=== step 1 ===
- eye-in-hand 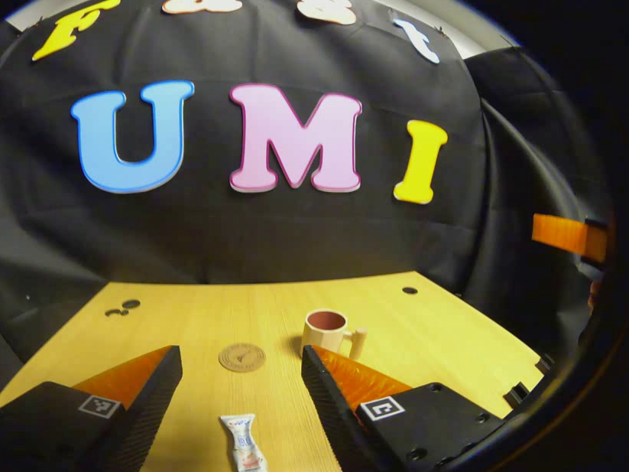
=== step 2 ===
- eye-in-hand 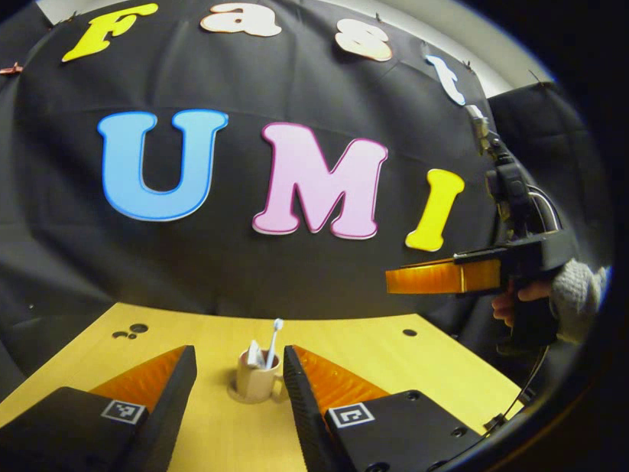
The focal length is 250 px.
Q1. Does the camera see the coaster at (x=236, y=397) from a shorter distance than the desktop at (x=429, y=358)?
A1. Yes.

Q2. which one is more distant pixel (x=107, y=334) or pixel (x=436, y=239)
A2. Pixel (x=436, y=239) is deeper.

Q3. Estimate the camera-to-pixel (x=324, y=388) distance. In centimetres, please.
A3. Depth: 9.7 centimeters.

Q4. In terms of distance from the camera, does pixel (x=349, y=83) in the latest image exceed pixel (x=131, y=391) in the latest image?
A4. Yes.

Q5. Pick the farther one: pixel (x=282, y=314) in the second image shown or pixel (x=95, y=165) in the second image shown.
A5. Probably pixel (x=282, y=314) in the second image shown.

